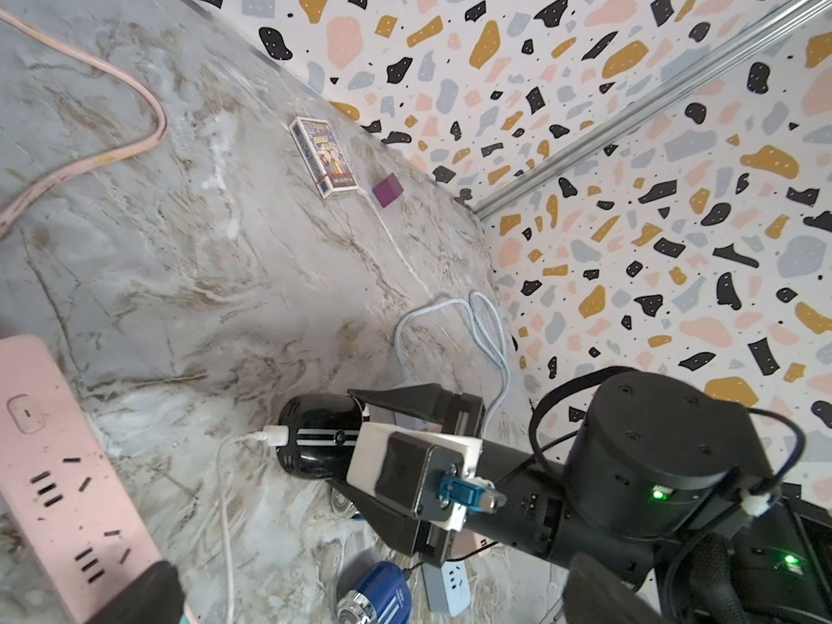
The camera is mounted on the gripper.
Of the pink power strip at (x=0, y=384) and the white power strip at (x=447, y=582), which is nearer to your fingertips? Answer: The pink power strip
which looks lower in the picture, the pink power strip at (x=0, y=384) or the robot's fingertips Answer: The robot's fingertips
